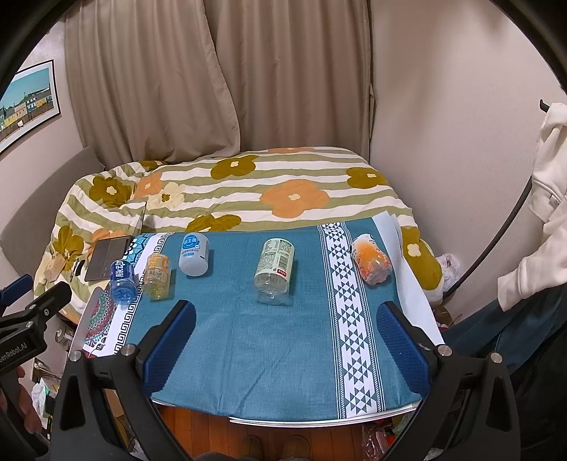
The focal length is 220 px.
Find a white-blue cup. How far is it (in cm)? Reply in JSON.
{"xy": [193, 254], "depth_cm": 39.4}
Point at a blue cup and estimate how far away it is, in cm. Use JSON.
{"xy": [123, 278], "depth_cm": 35.5}
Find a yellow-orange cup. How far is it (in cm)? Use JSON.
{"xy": [158, 277], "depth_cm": 36.5}
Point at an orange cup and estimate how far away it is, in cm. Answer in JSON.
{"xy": [371, 263], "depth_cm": 36.0}
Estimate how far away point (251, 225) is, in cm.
82.3
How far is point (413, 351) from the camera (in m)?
0.070
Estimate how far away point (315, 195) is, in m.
0.925
